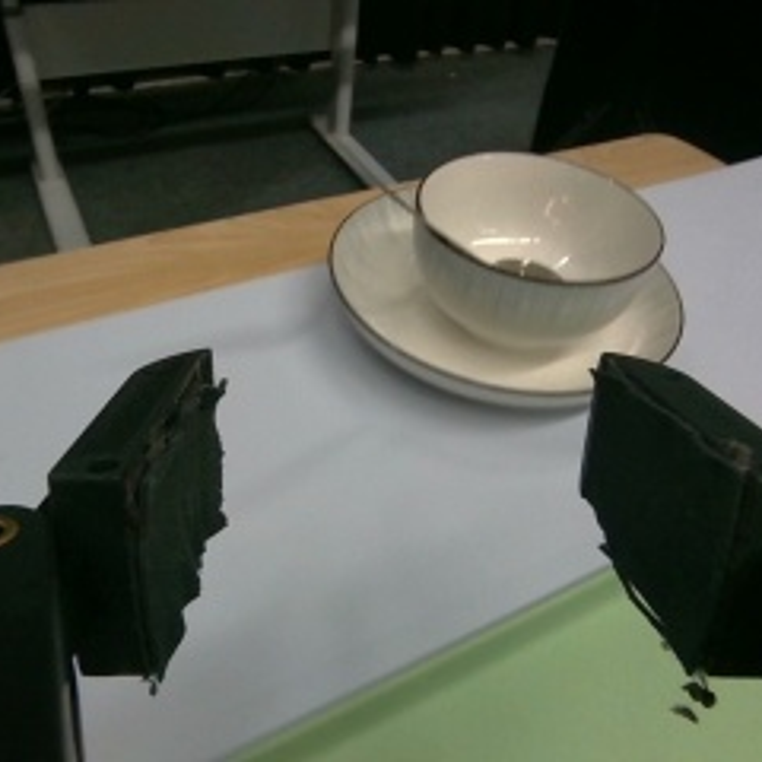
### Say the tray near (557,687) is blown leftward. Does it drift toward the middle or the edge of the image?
the middle

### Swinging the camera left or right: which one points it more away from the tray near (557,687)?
left

